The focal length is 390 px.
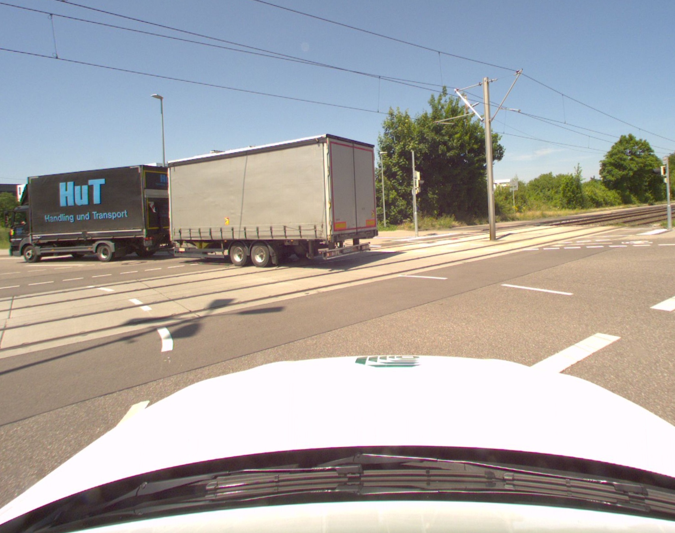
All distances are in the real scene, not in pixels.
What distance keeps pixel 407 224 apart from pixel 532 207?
60.5 ft

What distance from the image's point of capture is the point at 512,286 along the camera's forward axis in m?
7.18

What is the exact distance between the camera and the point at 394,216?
2801 centimetres

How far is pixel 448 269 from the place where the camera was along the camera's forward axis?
9873mm

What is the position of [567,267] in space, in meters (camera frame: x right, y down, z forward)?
(5.35, 0.05, 8.68)

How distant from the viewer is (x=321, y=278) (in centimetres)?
1007

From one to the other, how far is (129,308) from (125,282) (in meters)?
3.90

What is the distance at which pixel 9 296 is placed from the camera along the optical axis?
10.5m

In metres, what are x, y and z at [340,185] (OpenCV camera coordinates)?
(0.09, -2.19, 10.64)

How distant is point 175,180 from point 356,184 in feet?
24.1

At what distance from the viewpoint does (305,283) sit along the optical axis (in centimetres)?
946

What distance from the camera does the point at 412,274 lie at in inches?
382

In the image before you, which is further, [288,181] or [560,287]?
[288,181]

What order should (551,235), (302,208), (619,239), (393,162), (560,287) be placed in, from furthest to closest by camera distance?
(393,162)
(551,235)
(619,239)
(302,208)
(560,287)

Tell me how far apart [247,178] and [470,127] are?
2198 cm

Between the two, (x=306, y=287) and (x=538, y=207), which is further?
(x=538, y=207)

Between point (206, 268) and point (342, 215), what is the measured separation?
5.14 meters

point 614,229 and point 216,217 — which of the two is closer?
point 216,217

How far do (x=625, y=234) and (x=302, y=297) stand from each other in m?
15.0

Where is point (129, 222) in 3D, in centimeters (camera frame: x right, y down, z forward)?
(-819, -182, 1662)

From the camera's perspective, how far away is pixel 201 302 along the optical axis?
8.24 meters

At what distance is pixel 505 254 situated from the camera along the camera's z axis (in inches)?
476

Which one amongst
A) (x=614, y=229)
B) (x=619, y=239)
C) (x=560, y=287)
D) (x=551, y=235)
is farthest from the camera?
(x=614, y=229)
